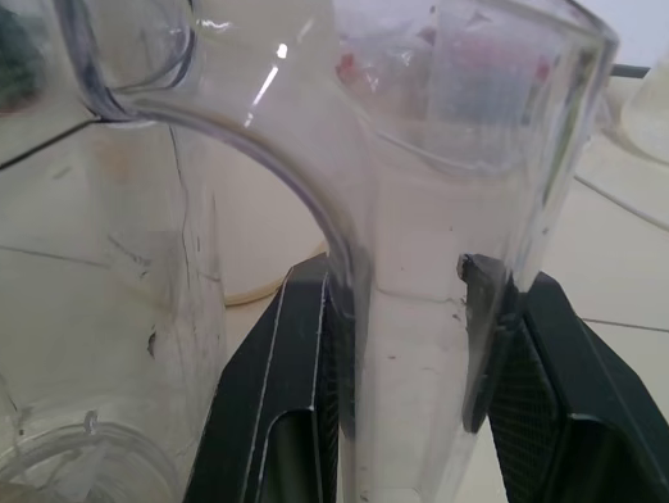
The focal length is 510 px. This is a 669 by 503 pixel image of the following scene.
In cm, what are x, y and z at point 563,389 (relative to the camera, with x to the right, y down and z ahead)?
(2.7, 1.6, 6.2)

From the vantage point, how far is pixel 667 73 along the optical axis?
0.37 meters

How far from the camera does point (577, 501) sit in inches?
2.45

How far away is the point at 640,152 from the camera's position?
0.38 m

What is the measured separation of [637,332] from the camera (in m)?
0.24

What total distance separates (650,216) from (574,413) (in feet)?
1.02

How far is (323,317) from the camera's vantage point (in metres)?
0.07

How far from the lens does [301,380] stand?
0.06 meters

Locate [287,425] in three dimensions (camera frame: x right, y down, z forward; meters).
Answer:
(-0.005, 0.020, 0.059)

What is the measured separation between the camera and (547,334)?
2.68 inches

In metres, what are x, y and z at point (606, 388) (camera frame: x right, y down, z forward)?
(0.033, 0.017, 0.063)

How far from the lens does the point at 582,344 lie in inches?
2.66

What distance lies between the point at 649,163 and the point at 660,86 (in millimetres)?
58

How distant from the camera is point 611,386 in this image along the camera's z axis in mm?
63

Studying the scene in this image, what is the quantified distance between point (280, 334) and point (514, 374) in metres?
0.03

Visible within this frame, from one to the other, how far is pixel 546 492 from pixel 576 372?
0.59 inches

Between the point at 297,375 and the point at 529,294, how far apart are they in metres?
0.04
